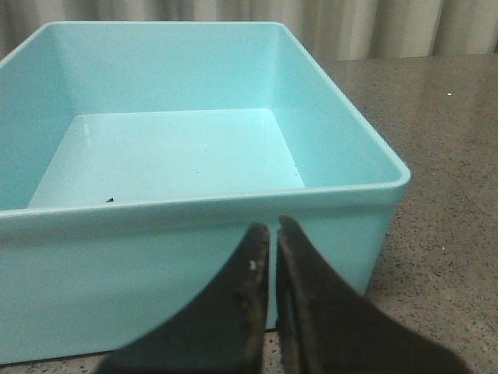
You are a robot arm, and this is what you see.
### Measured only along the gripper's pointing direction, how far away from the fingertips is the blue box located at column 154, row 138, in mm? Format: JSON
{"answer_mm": 309}

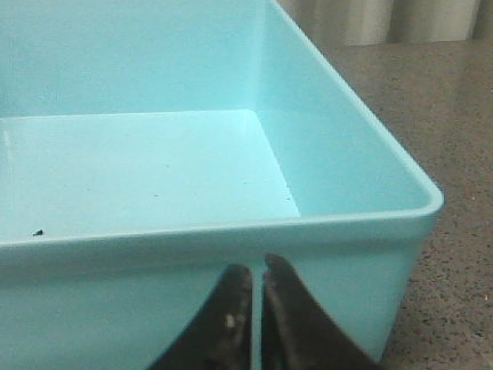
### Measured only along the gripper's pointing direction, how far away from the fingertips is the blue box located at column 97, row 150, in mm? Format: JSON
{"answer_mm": 308}

